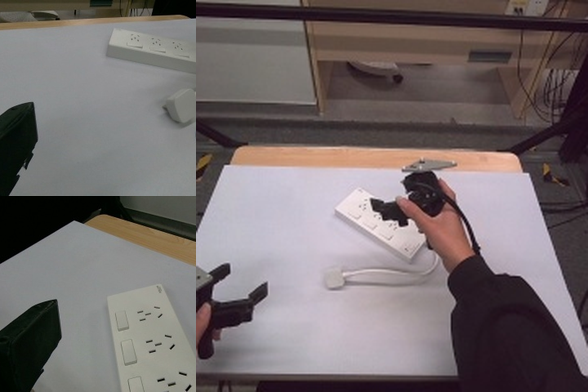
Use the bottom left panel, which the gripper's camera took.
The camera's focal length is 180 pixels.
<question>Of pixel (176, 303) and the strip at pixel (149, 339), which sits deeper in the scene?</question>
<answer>The more distant is pixel (176, 303).</answer>
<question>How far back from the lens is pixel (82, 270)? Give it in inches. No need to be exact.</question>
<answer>14 inches.</answer>
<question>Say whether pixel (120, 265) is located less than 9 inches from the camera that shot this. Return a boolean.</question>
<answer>false</answer>
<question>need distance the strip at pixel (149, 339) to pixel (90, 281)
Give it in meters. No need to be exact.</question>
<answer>That's roughly 0.17 meters.</answer>
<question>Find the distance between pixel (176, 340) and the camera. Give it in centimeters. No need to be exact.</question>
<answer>19 centimeters, roughly.</answer>
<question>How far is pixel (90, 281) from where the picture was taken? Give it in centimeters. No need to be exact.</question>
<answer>34 centimeters.</answer>
